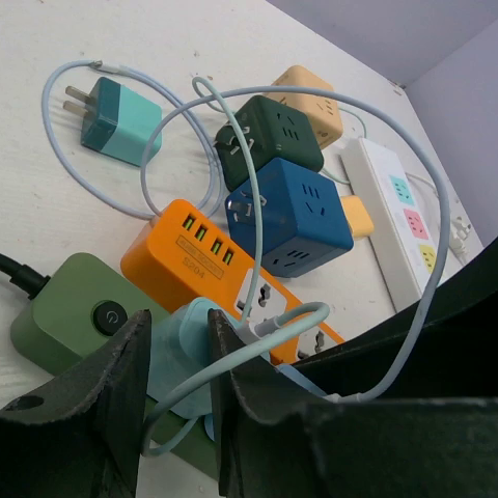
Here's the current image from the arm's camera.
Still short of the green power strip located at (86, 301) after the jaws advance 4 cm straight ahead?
no

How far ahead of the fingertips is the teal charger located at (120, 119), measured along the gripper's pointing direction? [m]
Estimated 0.137 m.

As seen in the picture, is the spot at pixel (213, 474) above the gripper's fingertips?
No.

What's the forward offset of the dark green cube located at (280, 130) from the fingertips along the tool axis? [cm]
17.3 cm in the pointing direction.

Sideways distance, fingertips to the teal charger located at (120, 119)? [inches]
It's 1.5 in left.

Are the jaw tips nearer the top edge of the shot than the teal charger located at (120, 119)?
No.

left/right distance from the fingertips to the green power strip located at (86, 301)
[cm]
For the green power strip located at (86, 301): 4.2 cm left.

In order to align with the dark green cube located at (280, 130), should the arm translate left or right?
The answer is right.

